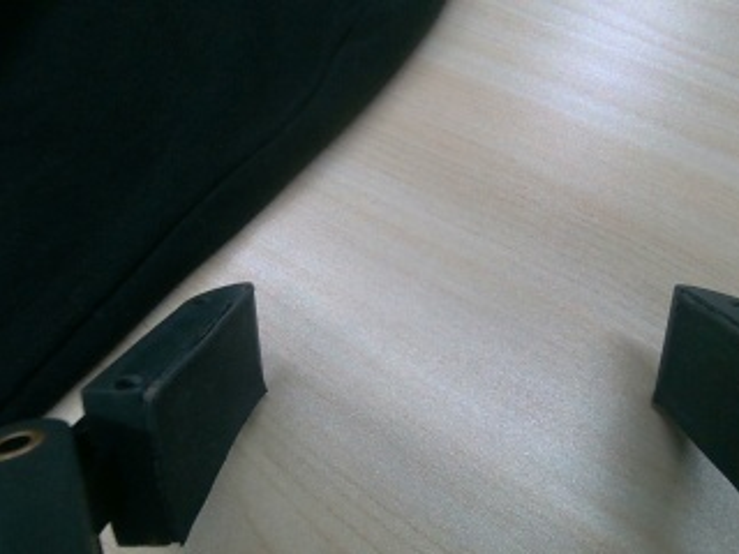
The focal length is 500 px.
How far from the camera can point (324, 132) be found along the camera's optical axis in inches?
5.63

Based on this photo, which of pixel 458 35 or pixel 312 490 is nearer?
pixel 312 490

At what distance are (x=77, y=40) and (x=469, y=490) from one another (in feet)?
0.57

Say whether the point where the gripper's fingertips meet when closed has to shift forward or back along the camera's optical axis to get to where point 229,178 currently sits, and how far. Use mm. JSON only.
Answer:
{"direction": "forward", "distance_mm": 24}

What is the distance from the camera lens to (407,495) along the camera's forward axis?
0.10 metres

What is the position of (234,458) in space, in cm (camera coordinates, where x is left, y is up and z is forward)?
(2.7, -3.7, 10.5)

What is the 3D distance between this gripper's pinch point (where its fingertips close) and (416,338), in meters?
0.01

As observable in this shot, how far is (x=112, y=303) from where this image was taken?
0.11 meters

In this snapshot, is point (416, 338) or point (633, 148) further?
point (633, 148)

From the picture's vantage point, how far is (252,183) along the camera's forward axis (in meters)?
0.14

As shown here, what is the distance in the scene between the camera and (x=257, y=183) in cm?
13.5

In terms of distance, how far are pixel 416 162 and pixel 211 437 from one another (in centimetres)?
9.0

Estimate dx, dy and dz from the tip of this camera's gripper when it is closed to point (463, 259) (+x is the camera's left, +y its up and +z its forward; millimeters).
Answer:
(-5, 13, 11)

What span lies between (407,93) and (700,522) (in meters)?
0.13

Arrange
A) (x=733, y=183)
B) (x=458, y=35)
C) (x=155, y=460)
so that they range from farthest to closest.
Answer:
(x=458, y=35) > (x=733, y=183) > (x=155, y=460)

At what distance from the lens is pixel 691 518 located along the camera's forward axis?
0.09 m

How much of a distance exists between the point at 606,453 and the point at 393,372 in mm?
47

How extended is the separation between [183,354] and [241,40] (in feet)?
0.39

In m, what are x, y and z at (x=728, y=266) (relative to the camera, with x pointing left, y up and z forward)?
(-0.089, 0.003, 0.116)

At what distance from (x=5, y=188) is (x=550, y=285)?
5.28 inches

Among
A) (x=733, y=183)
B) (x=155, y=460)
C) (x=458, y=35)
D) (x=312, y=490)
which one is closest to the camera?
(x=155, y=460)

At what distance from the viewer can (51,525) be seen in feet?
0.16

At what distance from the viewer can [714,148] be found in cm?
13.3

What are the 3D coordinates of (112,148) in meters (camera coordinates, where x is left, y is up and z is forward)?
(0.066, 0.033, 0.135)

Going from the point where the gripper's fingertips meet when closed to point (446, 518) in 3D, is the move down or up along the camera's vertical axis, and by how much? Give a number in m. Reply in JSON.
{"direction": "down", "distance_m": 0.039}

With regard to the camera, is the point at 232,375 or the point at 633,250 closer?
the point at 232,375

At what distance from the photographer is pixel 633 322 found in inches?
4.41
